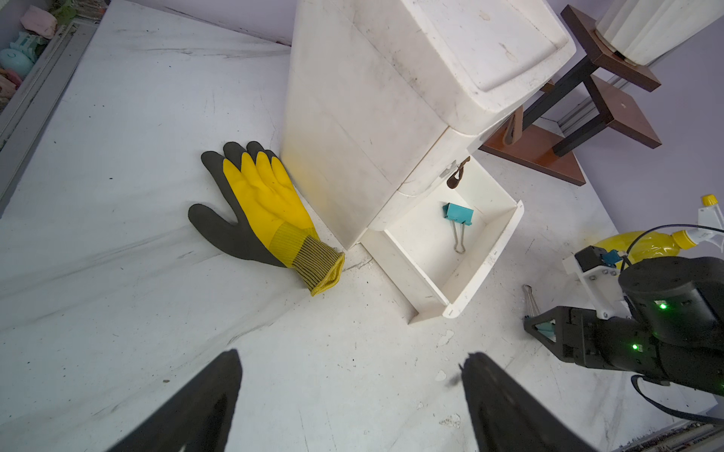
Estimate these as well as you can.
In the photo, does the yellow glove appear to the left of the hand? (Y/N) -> Y
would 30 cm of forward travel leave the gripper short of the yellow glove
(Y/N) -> N
